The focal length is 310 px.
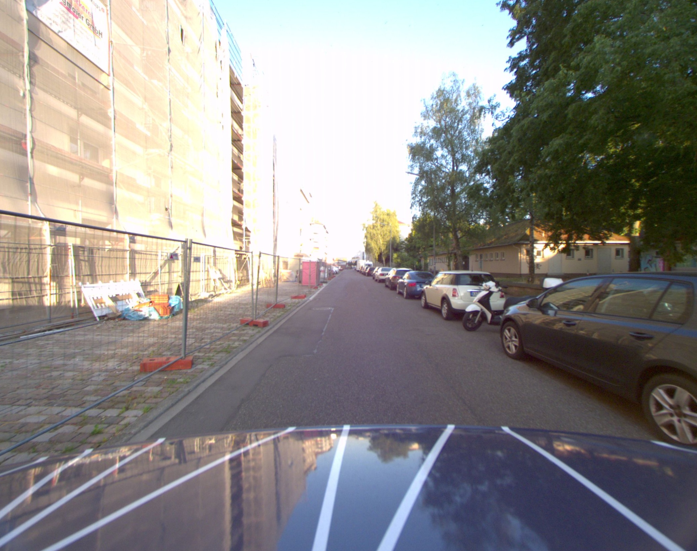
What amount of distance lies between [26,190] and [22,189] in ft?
0.28

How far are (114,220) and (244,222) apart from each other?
1480 centimetres

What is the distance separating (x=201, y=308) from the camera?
38.6 ft

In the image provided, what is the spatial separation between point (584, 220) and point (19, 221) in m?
16.9

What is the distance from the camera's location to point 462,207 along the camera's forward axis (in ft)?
68.4

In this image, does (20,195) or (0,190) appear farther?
(0,190)

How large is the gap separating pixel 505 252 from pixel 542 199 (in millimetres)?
23373

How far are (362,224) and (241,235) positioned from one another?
161 ft

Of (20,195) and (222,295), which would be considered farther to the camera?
(222,295)

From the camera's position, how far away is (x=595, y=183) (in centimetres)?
778

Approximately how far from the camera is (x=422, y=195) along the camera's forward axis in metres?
26.1

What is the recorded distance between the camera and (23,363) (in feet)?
17.1

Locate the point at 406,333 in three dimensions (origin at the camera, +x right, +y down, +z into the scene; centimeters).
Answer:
(143, 143, 759)

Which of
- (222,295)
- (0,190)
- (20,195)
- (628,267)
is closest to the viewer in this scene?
(20,195)

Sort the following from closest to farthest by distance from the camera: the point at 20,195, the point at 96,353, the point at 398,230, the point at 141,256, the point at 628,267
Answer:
the point at 96,353 < the point at 20,195 < the point at 141,256 < the point at 628,267 < the point at 398,230

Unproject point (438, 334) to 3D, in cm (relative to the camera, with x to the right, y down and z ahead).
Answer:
(218, 144, 755)

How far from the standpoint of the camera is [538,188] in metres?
9.59

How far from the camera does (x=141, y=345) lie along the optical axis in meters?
6.61

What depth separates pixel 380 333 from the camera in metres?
7.68

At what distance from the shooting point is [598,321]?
11.1 ft

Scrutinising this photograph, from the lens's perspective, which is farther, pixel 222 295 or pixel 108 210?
pixel 222 295

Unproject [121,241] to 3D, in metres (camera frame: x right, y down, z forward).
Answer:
(-7.12, -1.06, 9.62)

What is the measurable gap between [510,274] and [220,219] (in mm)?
25110
